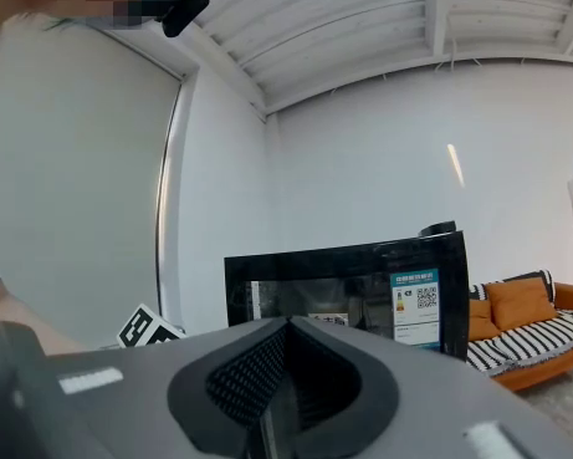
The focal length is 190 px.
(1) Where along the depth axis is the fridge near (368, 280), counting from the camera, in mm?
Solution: about 270 mm
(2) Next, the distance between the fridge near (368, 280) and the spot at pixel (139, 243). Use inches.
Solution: about 50.2 in
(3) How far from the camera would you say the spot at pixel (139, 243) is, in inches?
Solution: about 39.6 in
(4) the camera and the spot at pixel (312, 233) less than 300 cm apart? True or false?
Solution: true
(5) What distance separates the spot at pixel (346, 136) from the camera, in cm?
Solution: about 168.0 cm
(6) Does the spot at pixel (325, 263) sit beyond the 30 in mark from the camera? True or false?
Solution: false
